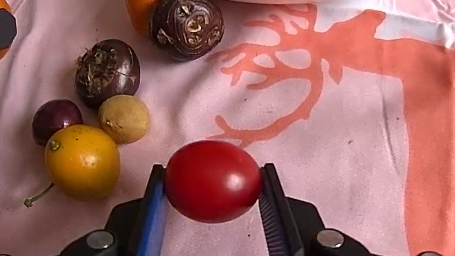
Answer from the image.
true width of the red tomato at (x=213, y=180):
1.2 inches
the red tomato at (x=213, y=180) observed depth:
4.1 inches
